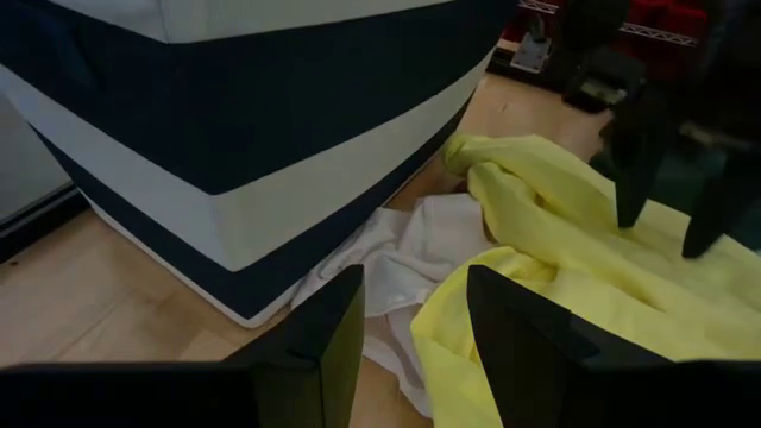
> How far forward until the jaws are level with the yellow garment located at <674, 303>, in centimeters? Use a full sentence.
In the pointing direction, the distance still to close between the jaws and the yellow garment located at <674, 303> is 11.7 centimeters.
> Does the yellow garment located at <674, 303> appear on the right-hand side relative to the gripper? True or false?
True
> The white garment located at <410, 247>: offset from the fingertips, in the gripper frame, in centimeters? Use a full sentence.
Measured from the fingertips in the gripper's frame, the white garment located at <410, 247> lies 1.2 centimeters right, 7.8 centimeters down and 19.8 centimeters forward.
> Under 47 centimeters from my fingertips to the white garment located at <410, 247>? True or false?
True
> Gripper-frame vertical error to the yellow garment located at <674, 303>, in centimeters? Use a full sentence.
The TCP, moving up or down in the gripper's frame to center on the yellow garment located at <674, 303>, needs to go 8.1 centimeters down.
